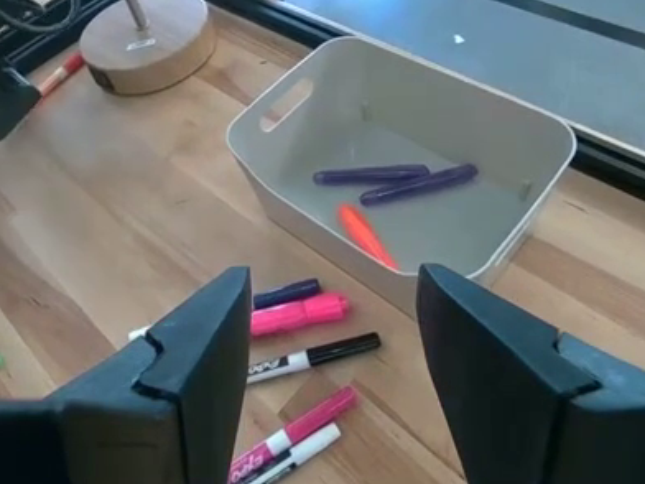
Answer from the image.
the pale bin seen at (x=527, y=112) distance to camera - 33.2 cm
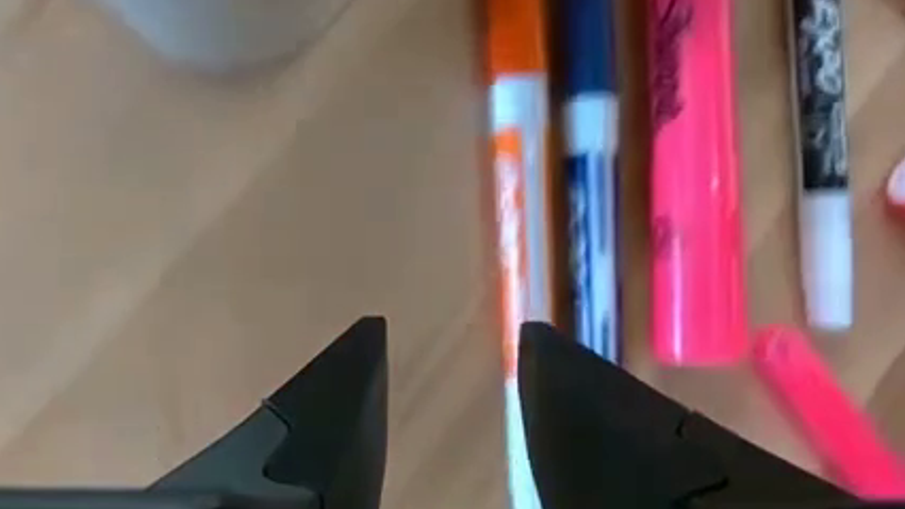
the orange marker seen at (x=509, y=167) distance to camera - 13.5 cm
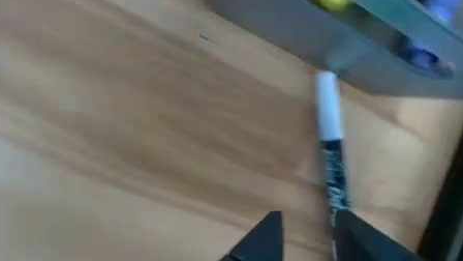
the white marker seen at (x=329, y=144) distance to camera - 16.2 cm
